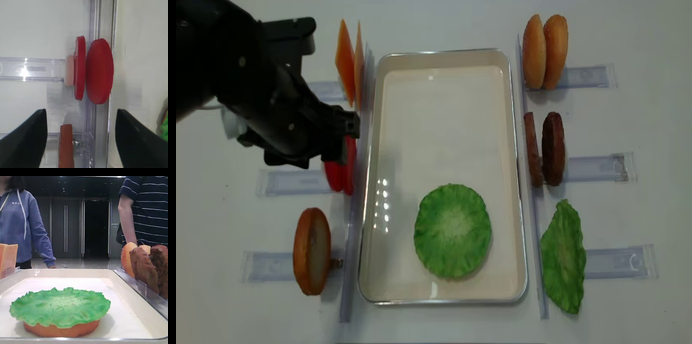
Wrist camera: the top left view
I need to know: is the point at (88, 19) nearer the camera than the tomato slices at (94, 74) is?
No.
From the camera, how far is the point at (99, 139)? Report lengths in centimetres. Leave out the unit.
28.0
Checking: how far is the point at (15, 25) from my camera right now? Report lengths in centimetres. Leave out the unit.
24.4
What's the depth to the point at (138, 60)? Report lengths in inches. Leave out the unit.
10.7
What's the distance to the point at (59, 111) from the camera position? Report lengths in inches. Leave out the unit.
10.5
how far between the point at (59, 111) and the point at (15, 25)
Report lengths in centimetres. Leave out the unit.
14.3
